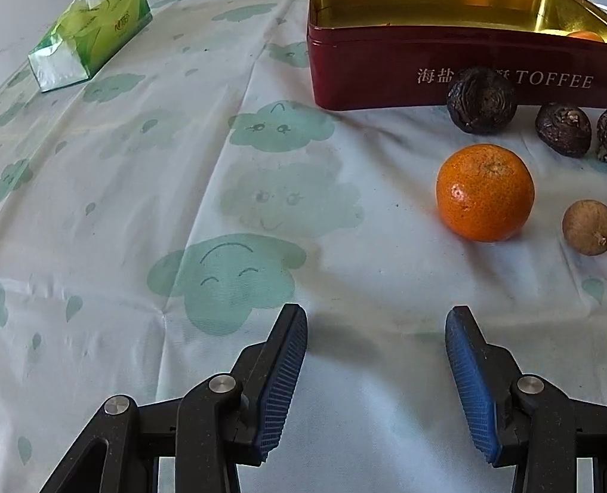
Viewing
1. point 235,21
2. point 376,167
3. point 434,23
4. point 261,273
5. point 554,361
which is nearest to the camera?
point 554,361

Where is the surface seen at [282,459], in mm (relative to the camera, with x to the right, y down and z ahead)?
(-10, 71, 108)

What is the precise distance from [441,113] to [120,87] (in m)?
0.26

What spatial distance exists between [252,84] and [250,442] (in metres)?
0.22

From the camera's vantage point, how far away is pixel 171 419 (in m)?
0.08

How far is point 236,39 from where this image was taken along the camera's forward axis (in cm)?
28.0

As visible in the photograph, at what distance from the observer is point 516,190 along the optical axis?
119 millimetres

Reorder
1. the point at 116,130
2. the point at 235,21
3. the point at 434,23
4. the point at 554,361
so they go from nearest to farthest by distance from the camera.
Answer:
the point at 554,361 → the point at 116,130 → the point at 434,23 → the point at 235,21

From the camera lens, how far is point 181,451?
6.2 centimetres

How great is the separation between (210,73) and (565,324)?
274mm

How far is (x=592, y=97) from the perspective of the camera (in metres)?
0.17

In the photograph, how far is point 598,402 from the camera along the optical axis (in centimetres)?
9.3

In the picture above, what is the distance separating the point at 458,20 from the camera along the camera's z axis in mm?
259

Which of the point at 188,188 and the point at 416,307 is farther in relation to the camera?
the point at 188,188

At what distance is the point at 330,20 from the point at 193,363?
0.29m

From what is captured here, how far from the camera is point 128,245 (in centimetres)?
16.8

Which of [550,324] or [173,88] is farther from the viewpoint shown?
[173,88]

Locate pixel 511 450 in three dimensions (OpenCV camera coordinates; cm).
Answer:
(4.0, 4.3, 5.8)

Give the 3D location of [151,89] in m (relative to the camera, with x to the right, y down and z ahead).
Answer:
(-0.125, -0.118, 0.253)

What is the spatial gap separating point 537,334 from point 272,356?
3.76 inches

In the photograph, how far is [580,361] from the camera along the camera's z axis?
0.10 metres

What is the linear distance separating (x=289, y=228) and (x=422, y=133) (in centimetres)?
8.9

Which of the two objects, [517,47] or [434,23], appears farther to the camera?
[434,23]
